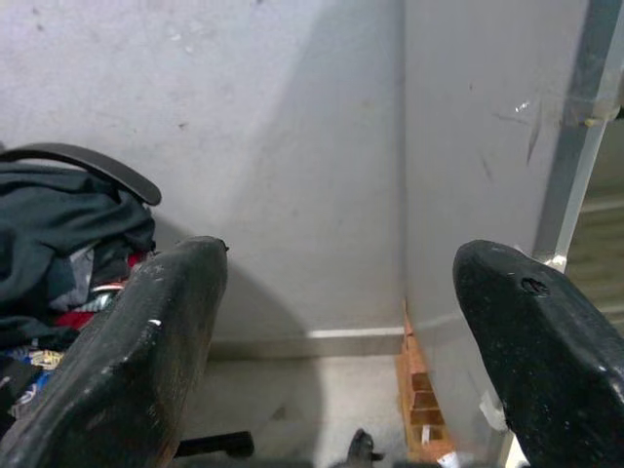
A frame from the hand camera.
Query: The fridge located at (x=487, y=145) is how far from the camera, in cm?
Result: around 34.4 centimetres
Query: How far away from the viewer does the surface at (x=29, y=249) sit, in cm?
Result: around 52.3 centimetres
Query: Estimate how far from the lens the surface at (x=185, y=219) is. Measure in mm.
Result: around 839 millimetres
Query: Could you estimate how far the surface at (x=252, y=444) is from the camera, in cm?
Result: around 84.5 centimetres
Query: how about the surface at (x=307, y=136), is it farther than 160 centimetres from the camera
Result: no
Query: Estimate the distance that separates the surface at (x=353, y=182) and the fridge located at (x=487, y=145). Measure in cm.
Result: around 43.7 centimetres
